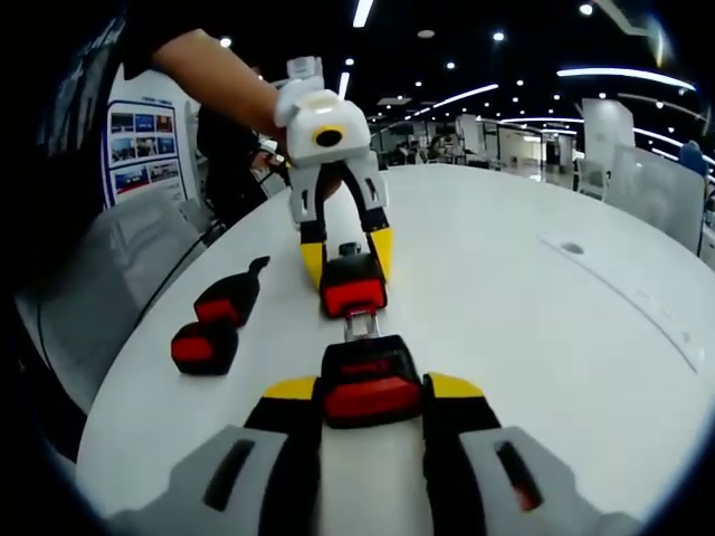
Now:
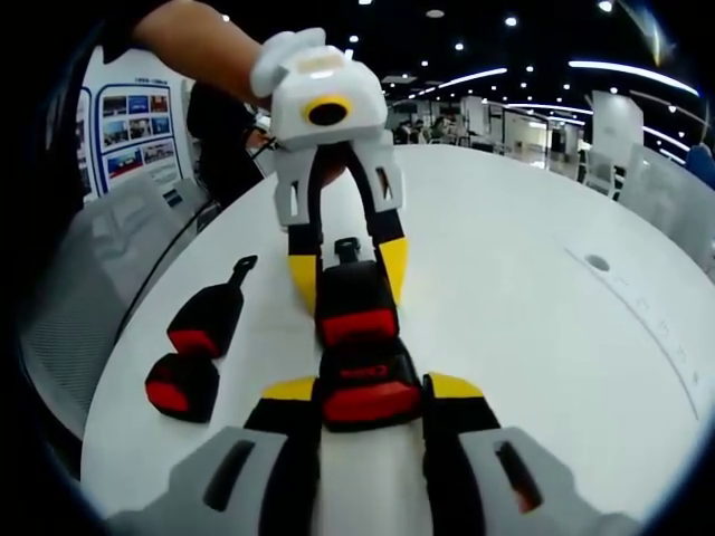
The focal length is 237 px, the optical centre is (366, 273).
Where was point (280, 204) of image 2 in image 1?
[294, 208]
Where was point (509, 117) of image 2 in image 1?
[504, 133]
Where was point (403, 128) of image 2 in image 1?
[400, 150]
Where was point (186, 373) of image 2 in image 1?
[211, 330]
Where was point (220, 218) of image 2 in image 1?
[230, 231]
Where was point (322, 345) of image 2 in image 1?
[325, 315]
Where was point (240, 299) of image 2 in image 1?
[257, 285]
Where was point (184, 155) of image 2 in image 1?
[189, 176]
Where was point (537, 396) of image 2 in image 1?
[515, 344]
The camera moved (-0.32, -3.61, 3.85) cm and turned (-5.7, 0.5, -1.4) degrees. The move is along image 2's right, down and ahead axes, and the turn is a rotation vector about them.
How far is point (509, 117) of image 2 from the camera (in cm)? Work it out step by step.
In image 1: (504, 133)
Lens distortion: too large to triangulate
Depth ≈ 405.2 cm
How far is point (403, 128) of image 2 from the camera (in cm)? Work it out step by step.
In image 1: (400, 150)
Lens distortion: too large to triangulate
Depth ≈ 495.2 cm
